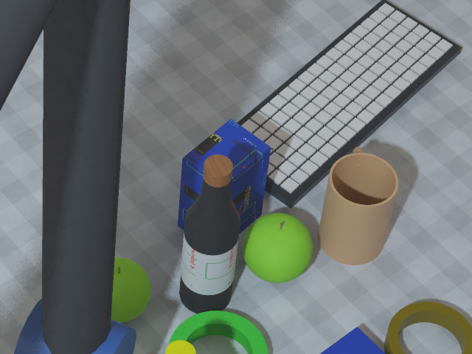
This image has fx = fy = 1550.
The depth of the spot at (188, 48) is 2.02 m.
From the look of it, the bottle at (210, 241) is 1.65 m from the camera.
A string stretched from the bottle at (210, 241) to the mug at (353, 222) would measure 0.19 m.
The range from the camera to the spot at (262, 2) is 2.09 m.
Looking at the spot at (330, 127) and the spot at (28, 3), the camera sits closer to the spot at (28, 3).
Measured from the camera, the spot at (38, 155) is 1.89 m away.
